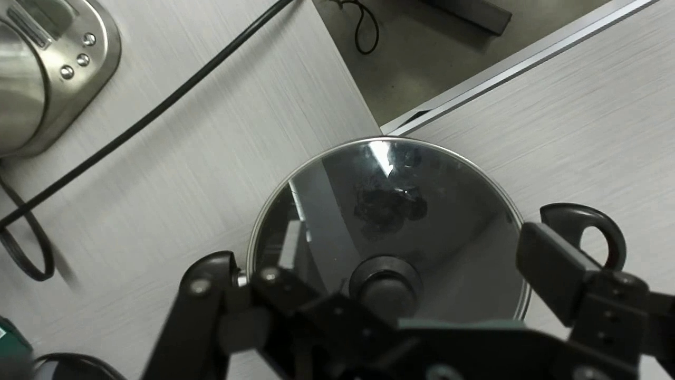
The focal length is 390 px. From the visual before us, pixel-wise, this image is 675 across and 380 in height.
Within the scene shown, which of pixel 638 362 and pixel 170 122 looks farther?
pixel 170 122

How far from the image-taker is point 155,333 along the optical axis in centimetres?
50.1

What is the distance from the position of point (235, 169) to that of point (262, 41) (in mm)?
143

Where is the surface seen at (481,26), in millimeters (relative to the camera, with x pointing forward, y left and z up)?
(1182, -434, 503)

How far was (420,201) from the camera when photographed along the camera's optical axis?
0.314 metres

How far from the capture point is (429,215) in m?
0.314

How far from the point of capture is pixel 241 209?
0.455 metres

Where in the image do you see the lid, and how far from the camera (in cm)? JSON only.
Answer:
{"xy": [448, 211], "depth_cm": 31.2}

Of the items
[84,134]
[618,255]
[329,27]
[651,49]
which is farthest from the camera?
[329,27]

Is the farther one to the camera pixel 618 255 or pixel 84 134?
pixel 84 134

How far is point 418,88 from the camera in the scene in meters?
1.298

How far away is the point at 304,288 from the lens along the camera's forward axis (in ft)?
0.361

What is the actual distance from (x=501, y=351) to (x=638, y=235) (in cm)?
44.6

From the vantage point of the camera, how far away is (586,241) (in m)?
0.434

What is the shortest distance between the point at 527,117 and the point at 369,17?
98.5 cm

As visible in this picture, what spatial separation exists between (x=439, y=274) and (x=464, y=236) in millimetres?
38

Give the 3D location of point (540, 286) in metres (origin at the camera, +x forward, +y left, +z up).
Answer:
(0.144, -0.075, -0.035)

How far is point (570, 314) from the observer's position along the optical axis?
0.419 feet
